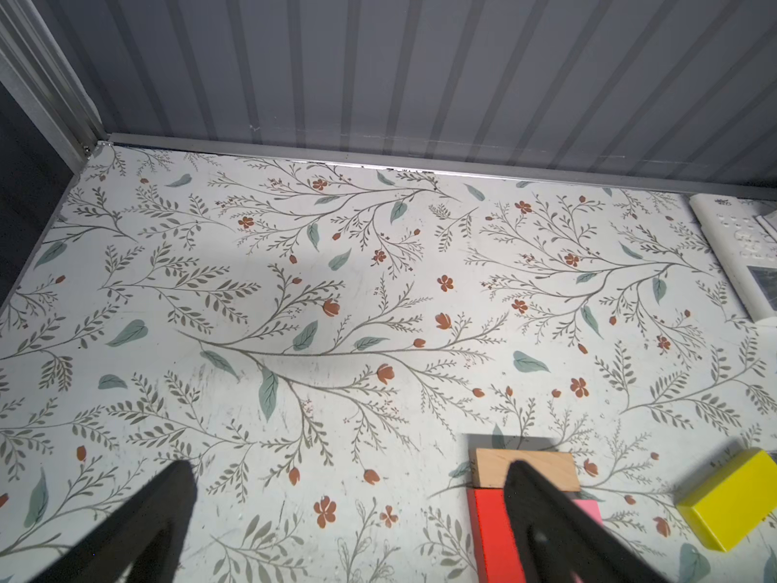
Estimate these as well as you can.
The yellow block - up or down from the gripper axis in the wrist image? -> down
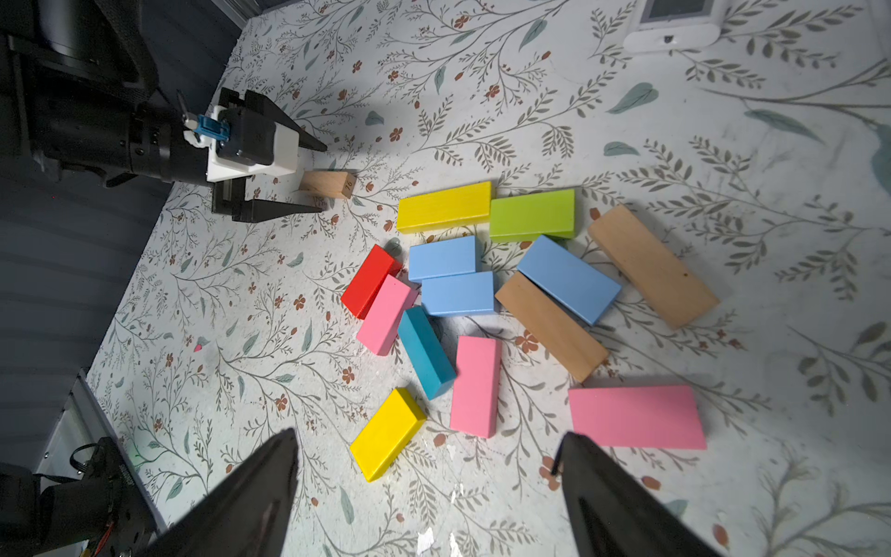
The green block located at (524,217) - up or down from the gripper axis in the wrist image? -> up
